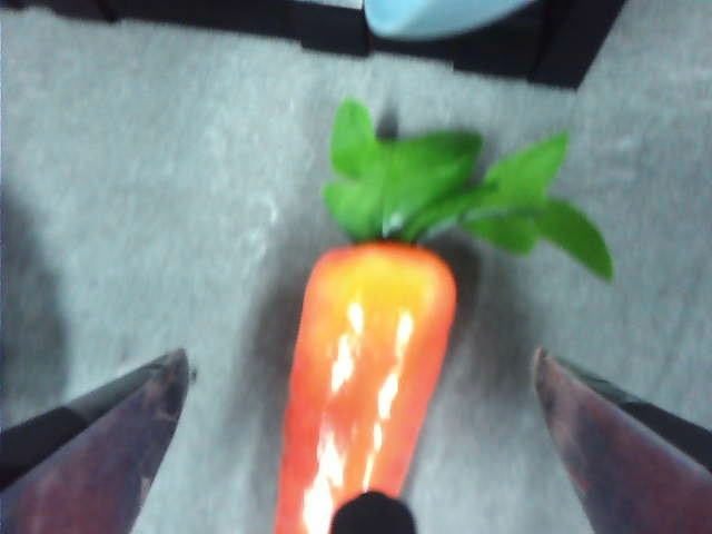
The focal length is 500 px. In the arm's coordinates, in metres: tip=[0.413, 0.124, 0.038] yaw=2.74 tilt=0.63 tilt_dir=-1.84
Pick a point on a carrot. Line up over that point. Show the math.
Carrot: at (367, 379)
Spot straight below the gripper: (364, 362)
Offset right in the image ≈ 0.002 m
Offset up in the image ≈ -0.005 m
Image right, in the arm's axes = (cos(yaw), sin(yaw)) = (cos(2.74), sin(2.74)) = (-0.920, 0.391)
Image up, in the arm's axes = (-sin(yaw), cos(yaw)) = (-0.391, -0.920)
Move = offset right × image right + offset up × image up = 0.002 × (-0.920, 0.391) + (-0.005) × (-0.391, -0.920) = (0.000, 0.005) m
Goal = tip + move = (0.413, 0.124) + (0.000, 0.005) = (0.413, 0.129) m
Distance to move = √(0.000² + 0.005²) = 0.005 m
Lined up before the move (within 0.02 m)? 0.005 < 0.02, so yes
